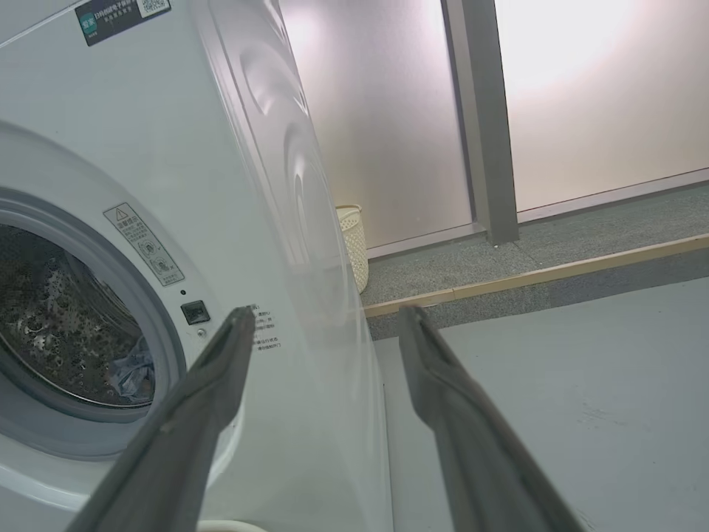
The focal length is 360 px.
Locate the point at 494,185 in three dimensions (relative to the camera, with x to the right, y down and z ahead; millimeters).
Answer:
(403, -233, 1092)

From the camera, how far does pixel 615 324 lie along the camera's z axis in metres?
0.906

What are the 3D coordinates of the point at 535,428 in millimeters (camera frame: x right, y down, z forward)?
(333, 302, 699)

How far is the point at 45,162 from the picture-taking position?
27.6 centimetres

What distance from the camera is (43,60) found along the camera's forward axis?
8.97 inches

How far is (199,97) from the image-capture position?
0.245m

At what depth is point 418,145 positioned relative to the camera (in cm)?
113.7

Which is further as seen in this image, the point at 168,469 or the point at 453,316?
the point at 453,316

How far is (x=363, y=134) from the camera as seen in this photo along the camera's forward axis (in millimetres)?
1125

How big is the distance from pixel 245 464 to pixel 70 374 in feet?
1.120

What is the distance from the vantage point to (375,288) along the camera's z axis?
44.27 inches

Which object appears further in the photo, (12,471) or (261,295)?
(12,471)

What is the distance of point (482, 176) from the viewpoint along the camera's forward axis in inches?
43.22

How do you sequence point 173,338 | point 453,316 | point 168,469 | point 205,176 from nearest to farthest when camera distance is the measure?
point 168,469 → point 205,176 → point 173,338 → point 453,316

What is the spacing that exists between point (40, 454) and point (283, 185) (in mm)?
476

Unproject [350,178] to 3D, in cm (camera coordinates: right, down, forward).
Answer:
(-1.7, -28.2, 118.1)

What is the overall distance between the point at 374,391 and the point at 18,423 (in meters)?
0.549

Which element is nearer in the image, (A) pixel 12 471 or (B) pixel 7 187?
(B) pixel 7 187

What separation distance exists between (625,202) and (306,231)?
1.221 meters

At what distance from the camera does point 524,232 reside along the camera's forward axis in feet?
3.958

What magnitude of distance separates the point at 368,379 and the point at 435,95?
2.764ft

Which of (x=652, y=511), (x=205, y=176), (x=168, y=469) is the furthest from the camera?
(x=652, y=511)

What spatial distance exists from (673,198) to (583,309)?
51.6 cm
